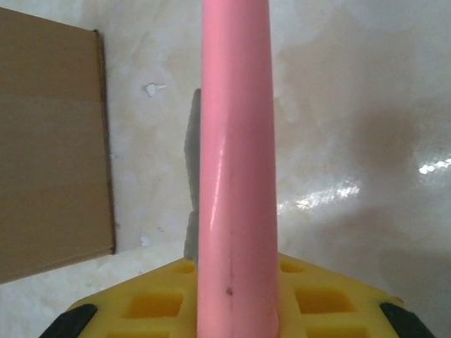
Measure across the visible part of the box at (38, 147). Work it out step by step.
Physical span ≈ 12.8 cm
Opposite edges: (38, 18), (38, 271)
Span in pixels = 271 - 18 = 253 px
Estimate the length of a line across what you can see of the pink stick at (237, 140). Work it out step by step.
Physical span ≈ 1.3 cm
Opposite edges: (201, 140), (273, 140)
Span in pixels = 273 - 201 = 72 px
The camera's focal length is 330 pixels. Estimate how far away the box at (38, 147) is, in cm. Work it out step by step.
Distance from the camera = focal length * physical span / span in pixels = 330 * 12.8 / 253 = 16.7 cm
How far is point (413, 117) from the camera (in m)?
0.09
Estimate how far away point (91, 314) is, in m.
0.06
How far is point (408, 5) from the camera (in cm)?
9.5
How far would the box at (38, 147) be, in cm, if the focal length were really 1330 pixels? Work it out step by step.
Distance from the camera = focal length * physical span / span in pixels = 1330 * 12.8 / 253 = 67.3 cm
